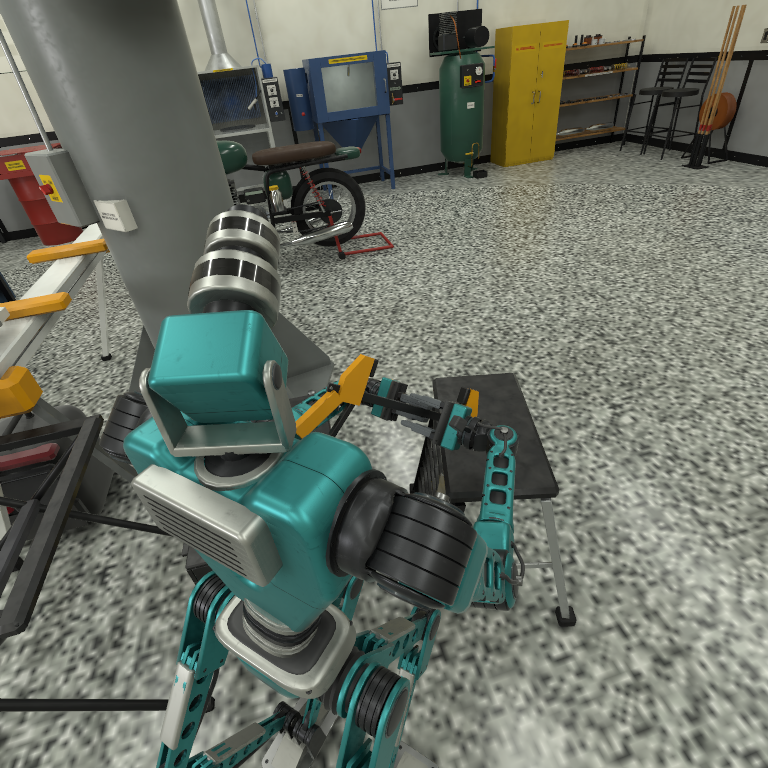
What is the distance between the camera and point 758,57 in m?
4.783

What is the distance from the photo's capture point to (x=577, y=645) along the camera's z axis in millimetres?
1290

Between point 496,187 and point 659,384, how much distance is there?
3914 mm

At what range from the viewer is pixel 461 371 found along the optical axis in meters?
2.419

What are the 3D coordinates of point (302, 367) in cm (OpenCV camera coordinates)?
(-44.5, -9.0, 248.4)

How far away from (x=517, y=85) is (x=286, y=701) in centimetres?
655.7

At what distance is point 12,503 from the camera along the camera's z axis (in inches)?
53.60

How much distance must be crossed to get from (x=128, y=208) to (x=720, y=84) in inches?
233.60

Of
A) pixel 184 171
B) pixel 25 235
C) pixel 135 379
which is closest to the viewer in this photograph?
pixel 184 171

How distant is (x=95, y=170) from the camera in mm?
1525

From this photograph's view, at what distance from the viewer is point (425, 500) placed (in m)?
0.442

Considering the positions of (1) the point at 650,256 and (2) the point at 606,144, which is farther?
(2) the point at 606,144

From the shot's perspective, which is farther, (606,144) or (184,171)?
(606,144)

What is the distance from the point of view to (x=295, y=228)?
3.794 m

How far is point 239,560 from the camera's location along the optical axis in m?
0.463

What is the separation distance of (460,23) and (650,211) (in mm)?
3242

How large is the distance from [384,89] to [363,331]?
12.135ft

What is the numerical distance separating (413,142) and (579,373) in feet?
16.223

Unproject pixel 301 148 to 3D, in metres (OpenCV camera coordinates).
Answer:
(-0.631, -1.802, 3.483)

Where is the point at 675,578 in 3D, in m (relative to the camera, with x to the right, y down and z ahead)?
(0.908, 0.606, 1.418)

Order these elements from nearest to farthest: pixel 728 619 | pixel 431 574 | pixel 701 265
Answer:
1. pixel 431 574
2. pixel 728 619
3. pixel 701 265

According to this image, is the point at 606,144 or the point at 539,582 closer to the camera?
the point at 539,582

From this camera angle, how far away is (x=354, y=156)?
11.907 ft
